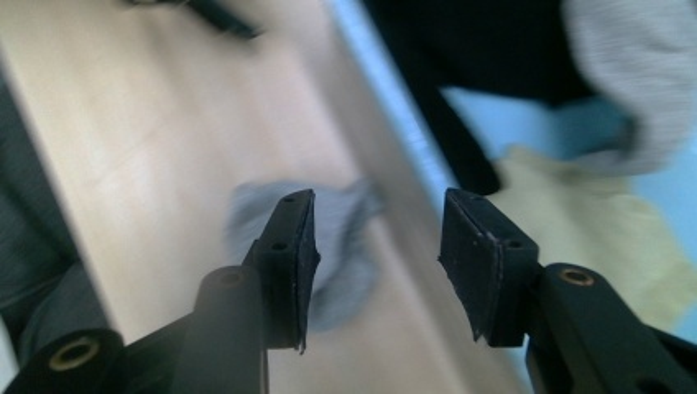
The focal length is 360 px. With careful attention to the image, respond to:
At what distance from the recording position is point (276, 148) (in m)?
0.218

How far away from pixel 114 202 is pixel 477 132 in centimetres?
22.6

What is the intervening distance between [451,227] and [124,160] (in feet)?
0.702

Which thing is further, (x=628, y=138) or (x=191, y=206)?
(x=191, y=206)

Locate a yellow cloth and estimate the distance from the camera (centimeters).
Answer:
(576,214), 19.5 centimeters

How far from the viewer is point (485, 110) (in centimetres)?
20.9

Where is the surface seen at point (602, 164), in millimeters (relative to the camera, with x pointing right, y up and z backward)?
(120, 15, -167)

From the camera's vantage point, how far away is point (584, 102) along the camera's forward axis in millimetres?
205

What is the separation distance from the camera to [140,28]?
229 millimetres

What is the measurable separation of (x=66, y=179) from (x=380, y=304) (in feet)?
0.691

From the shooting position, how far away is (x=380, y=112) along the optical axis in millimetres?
214

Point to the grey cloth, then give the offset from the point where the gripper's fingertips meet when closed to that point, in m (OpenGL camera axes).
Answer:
(346, 247), offset (-0.010, -0.020, -0.074)

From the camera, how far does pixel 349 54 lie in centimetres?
21.8

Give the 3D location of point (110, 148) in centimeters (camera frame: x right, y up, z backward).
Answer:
(-15.0, 3.0, -22.4)

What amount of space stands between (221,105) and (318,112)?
61mm

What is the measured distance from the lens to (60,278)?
1.103 ft

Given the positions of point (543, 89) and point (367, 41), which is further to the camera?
point (543, 89)

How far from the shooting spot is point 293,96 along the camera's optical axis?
21.9 centimetres

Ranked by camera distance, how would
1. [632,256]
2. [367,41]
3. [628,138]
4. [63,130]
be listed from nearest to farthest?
1. [367,41]
2. [628,138]
3. [632,256]
4. [63,130]
